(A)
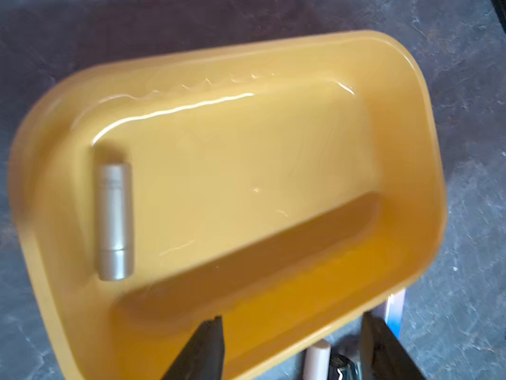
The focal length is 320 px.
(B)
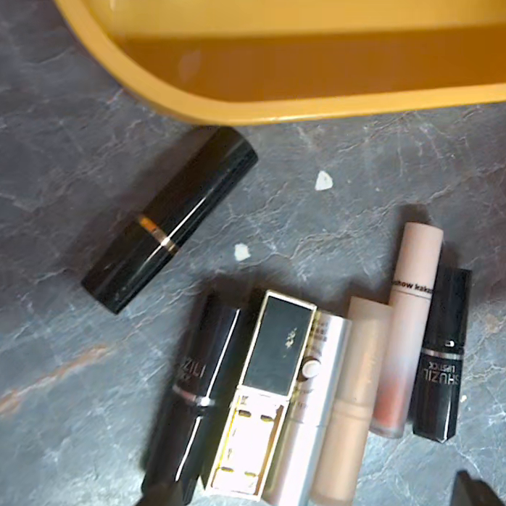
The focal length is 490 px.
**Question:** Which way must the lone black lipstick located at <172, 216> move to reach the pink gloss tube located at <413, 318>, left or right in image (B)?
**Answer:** right

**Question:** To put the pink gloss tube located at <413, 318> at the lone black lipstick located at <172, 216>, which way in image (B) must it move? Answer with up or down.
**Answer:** up

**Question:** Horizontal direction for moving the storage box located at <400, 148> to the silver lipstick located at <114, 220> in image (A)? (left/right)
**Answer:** left

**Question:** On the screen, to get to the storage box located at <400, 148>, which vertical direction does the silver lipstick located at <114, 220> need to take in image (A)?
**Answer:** up

